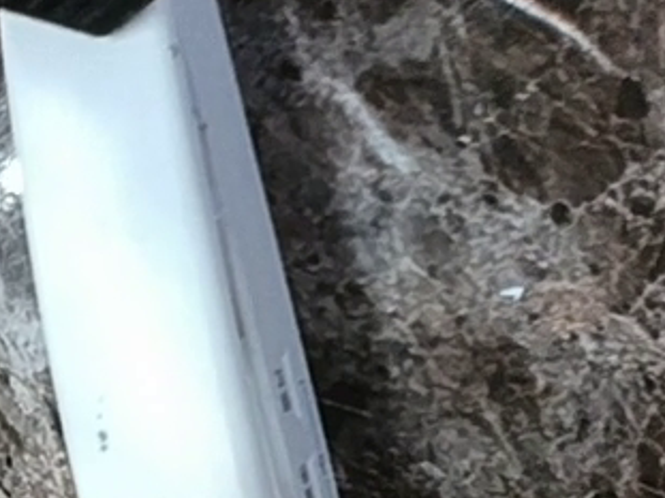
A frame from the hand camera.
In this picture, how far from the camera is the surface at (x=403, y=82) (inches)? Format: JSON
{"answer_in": 4.4}
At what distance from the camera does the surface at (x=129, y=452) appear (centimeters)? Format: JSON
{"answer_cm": 9.2}
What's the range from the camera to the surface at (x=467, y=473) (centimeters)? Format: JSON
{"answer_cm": 11.0}
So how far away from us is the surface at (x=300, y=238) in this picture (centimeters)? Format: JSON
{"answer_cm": 11.6}
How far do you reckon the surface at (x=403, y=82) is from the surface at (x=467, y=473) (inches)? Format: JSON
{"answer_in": 2.4}
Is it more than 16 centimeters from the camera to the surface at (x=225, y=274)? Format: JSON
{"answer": false}
